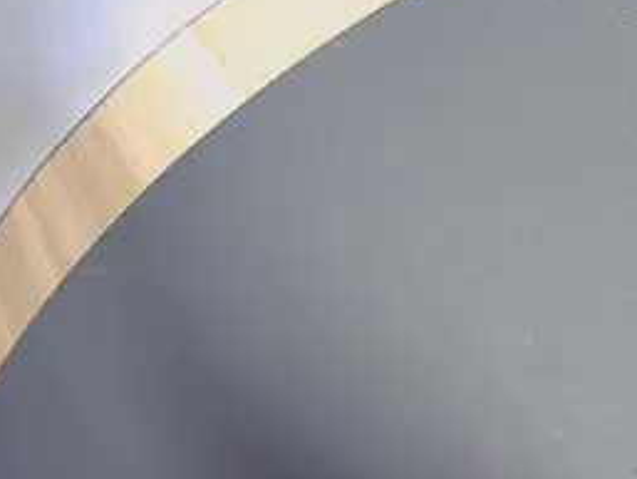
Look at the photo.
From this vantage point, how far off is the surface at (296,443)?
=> 101 millimetres.
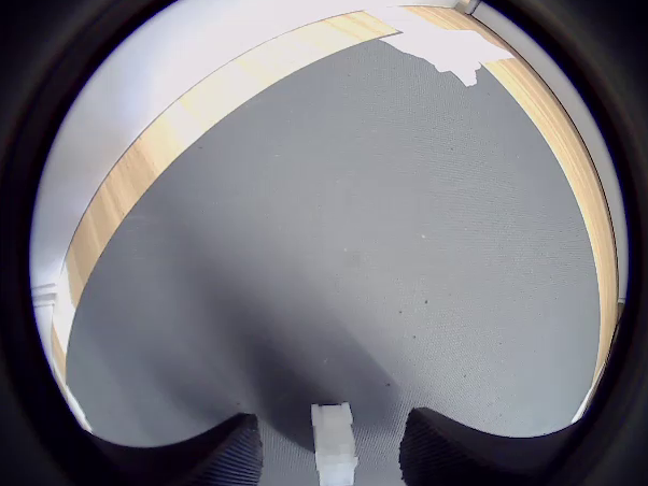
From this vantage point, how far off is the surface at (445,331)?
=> 87 millimetres.
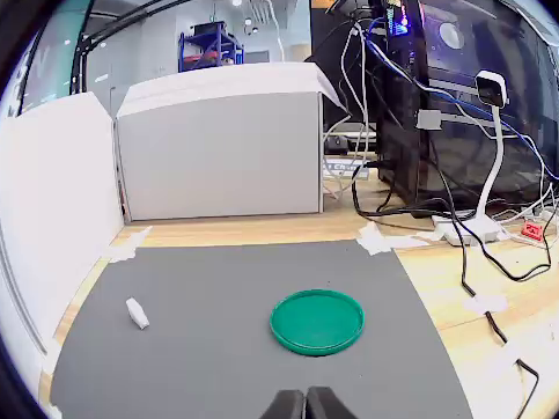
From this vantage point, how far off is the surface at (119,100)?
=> 3220 millimetres.
